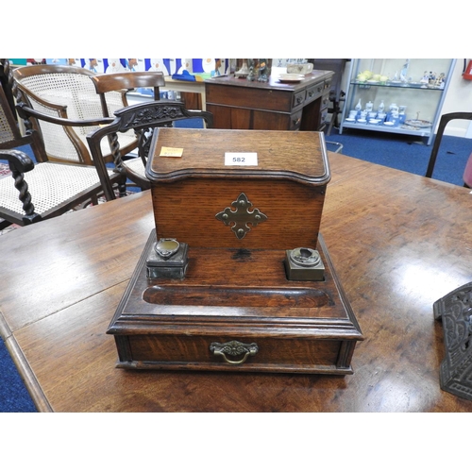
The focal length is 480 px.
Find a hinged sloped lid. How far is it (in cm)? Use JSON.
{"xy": [239, 143], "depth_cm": 70.8}
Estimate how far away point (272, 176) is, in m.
0.671
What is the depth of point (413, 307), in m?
0.752
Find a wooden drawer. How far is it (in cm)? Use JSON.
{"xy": [239, 354], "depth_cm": 64.7}
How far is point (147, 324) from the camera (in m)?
0.632
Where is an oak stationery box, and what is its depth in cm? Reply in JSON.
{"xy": [237, 259], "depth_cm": 71.7}
